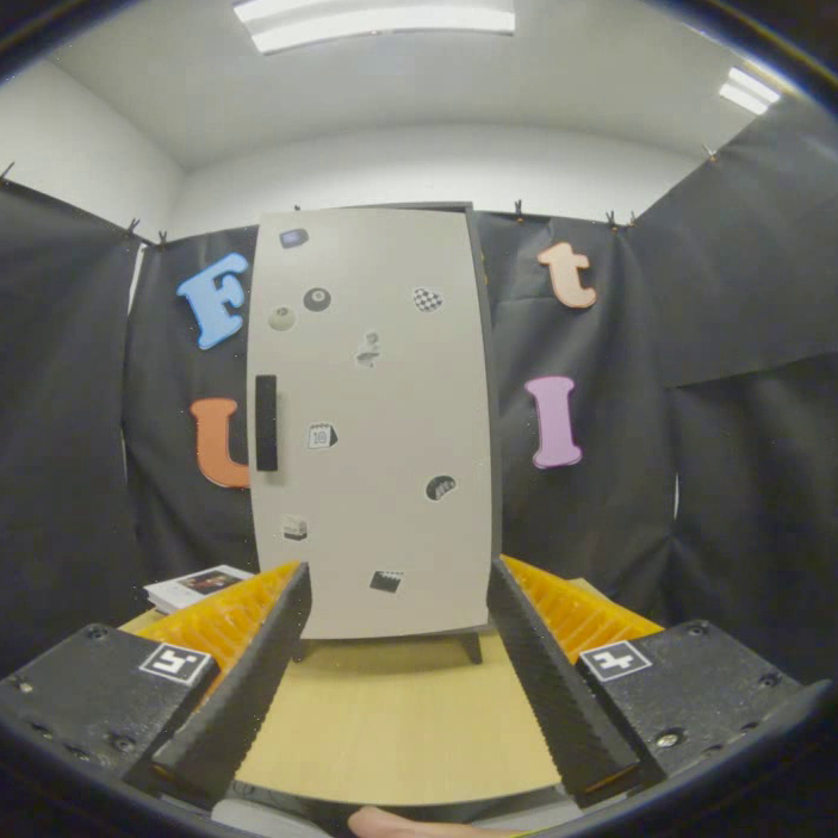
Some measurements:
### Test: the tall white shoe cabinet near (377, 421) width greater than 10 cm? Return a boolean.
true

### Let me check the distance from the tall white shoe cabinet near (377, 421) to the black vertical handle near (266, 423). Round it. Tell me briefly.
I'd say 13 cm.

